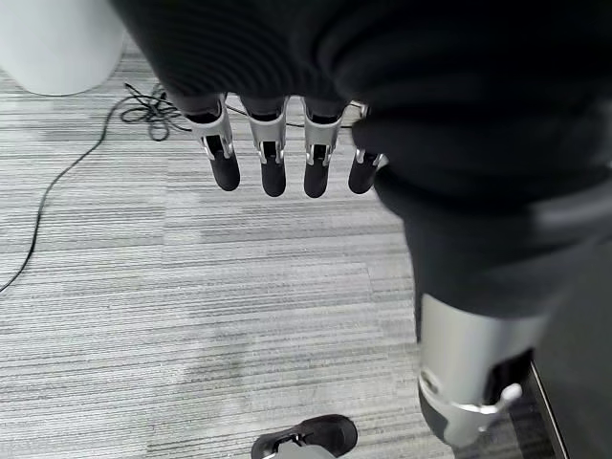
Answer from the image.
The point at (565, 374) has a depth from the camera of 36.4 centimeters.
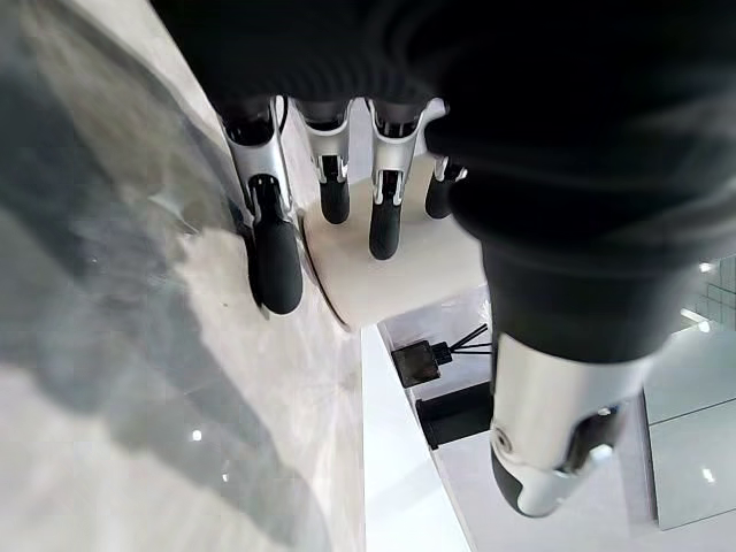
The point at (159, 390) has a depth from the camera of 6.0 centimeters.
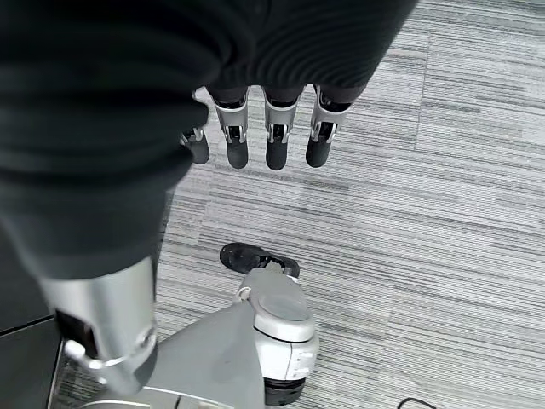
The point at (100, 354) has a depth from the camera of 8.2 centimeters.
